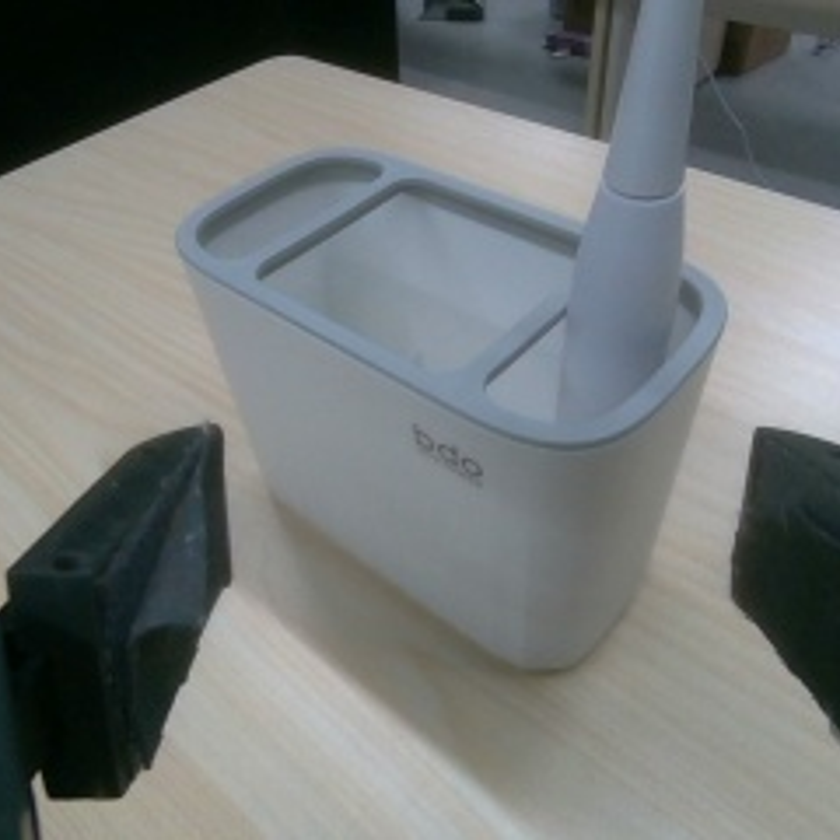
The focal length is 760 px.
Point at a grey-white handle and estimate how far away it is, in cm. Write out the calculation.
Location: (631, 211)
Endpoints: (592, 204), (682, 217)
Size in pixels = sqrt((682 - 592)**2 + (217 - 204)**2) = 91 px
Actual size ~ 1.8 cm
Distance = focal length * actual size / size in pixels = 760 * 1.8 / 91 = 15.0 cm
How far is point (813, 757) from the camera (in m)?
0.217
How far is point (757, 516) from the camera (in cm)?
9.4
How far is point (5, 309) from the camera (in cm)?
39.4
